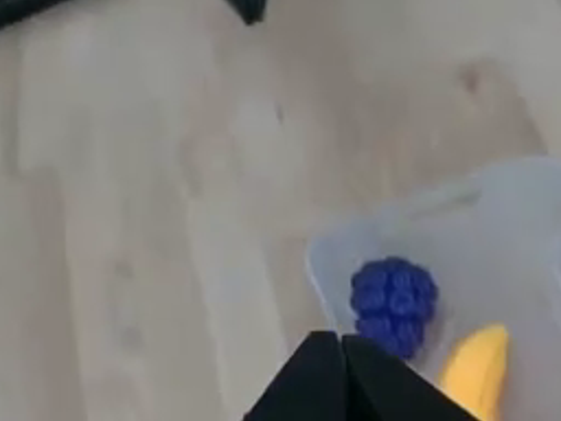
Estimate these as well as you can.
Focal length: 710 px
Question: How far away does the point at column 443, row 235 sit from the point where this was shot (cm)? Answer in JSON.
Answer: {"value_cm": 43.0}

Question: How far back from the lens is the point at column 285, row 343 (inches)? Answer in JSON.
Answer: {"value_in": 17.0}

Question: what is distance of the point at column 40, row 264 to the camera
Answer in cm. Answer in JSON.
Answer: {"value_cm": 50.9}

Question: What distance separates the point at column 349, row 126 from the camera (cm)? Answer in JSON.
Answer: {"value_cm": 48.1}

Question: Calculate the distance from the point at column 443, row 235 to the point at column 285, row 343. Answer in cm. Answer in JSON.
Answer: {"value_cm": 11.6}

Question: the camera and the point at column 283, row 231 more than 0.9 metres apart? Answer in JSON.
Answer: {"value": false}

